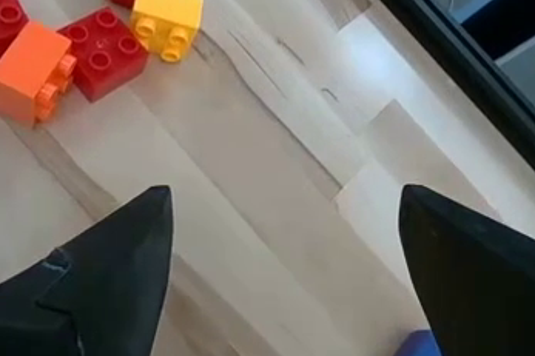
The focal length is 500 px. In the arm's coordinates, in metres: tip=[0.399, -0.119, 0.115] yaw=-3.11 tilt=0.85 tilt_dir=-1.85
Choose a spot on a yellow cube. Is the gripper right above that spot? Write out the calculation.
Yellow cube: pixel (165, 20)
Where the gripper would land: (176, 286)
Offset right in the picture ≈ -0.020 m
Offset up in the picture ≈ 0.115 m
Picture right, in the arm's axes = (cos(yaw), sin(yaw)) = (cos(-3.11), sin(-3.11)) = (-1.000, -0.032)
Picture up, in the arm's axes = (-sin(yaw), cos(yaw)) = (0.032, -1.000)
Move = offset right × picture right + offset up × picture up = -0.020 × (-1.000, -0.032) + 0.115 × (0.032, -1.000) = (0.024, -0.114) m
New position = tip + move = (0.399, -0.119) + (0.024, -0.114) = (0.423, -0.233) m
Length of the move = √(0.024² + (-0.114)²) = 0.116 m
Lined up (within 0.02 m)? 0.116 ≥ 0.02, so no
